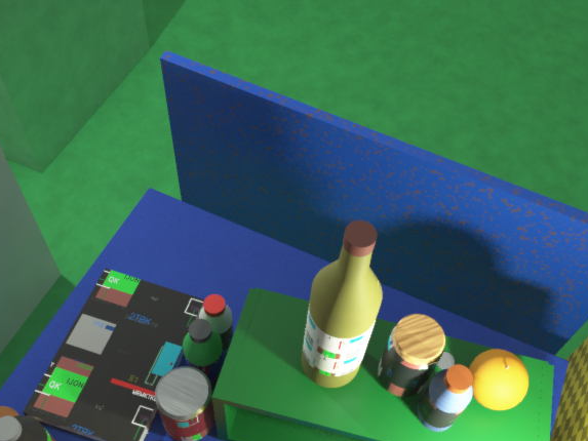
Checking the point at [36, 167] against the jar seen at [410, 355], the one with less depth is the jar seen at [410, 355].
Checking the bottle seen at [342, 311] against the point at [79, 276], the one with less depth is the bottle seen at [342, 311].
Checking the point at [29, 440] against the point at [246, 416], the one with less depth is the point at [29, 440].
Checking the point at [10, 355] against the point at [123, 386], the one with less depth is the point at [123, 386].
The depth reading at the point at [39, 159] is 76.9 in.
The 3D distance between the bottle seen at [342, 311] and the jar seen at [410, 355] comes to 4.7 in.
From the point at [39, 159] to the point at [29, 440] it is 48.5 in.
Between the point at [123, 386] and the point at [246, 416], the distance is 7.2 in.
